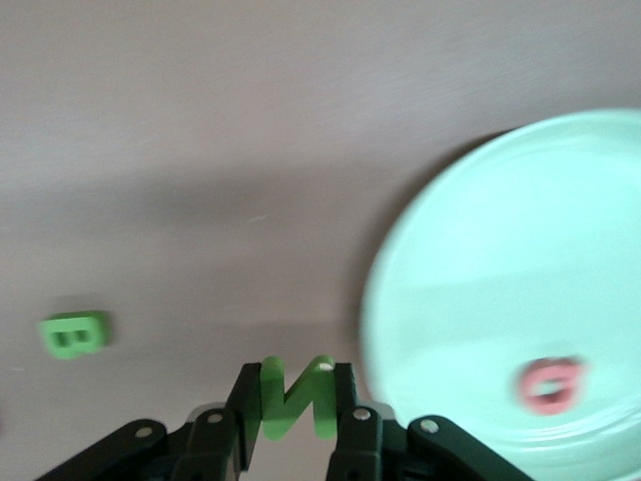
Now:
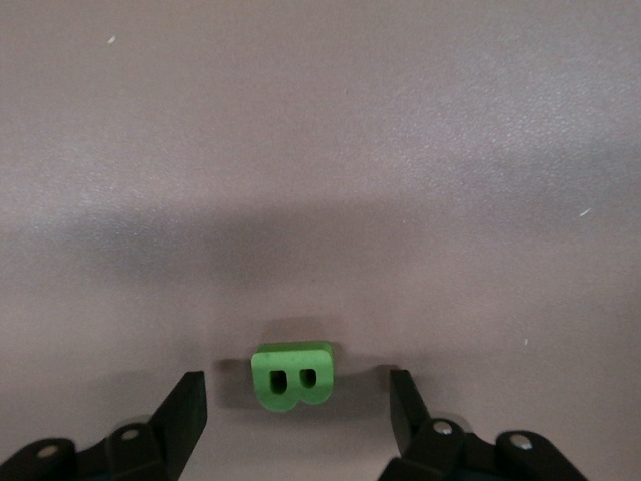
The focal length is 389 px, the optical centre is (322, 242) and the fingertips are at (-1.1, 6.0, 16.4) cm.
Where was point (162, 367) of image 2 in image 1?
out of view
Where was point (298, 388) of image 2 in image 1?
[78, 343]
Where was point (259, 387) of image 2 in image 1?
[48, 343]
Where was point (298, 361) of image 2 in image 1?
[72, 325]
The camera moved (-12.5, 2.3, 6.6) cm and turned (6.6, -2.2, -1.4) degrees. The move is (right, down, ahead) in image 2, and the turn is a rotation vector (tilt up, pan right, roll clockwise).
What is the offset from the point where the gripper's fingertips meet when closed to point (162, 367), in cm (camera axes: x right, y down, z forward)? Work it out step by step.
Match in image 1: out of view, so can't triangulate
Estimated depth ≈ 16.1 cm
Right of the camera = (x − centre x) × depth ÷ focal length = (162 − 322) × 16.1 ÷ 389 = -6.6 cm
Down from the camera = (y − centre y) × depth ÷ focal length = (367 − 242) × 16.1 ÷ 389 = 5.2 cm
From the fingertips = (right, down, depth) − fingertips = (-6.6, 5.2, 16.1) − (-1.1, 6.0, 16.4) = (-5.5, -0.8, -0.3) cm
Between the fingers? no
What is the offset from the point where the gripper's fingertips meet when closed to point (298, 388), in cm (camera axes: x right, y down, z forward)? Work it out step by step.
Match in image 1: (78, 343)
Lens distortion: small
Without the rotation = (78, 343) rotated by (-6.6, 2.2, 1.4) degrees = (87, 383)
Parallax in x = 87 − 298 = -211 px
Pixels from centre = 87 − 322 = -235 px
Depth = (focal length × move right − pixels from centre × move ahead) ÷ parallax = (389 × (-12.5) − (-235) × 6.6) ÷ (-211) = (-4862.5 − (-1551)) ÷ (-211) = -3311.5 ÷ (-211) = 15.7 cm
Right of the camera = (x − centre x) × depth ÷ focal length = (298 − 322) × 15.7 ÷ 389 = -1.0 cm
Down from the camera = (y − centre y) × depth ÷ focal length = (388 − 242) × 15.7 ÷ 389 = 5.9 cm
From the fingertips = (right, down, depth) − fingertips = (-1.0, 5.9, 15.7) − (-1.1, 6.0, 16.4) = (0.1, -0.1, -0.7) cm
Between the fingers? yes
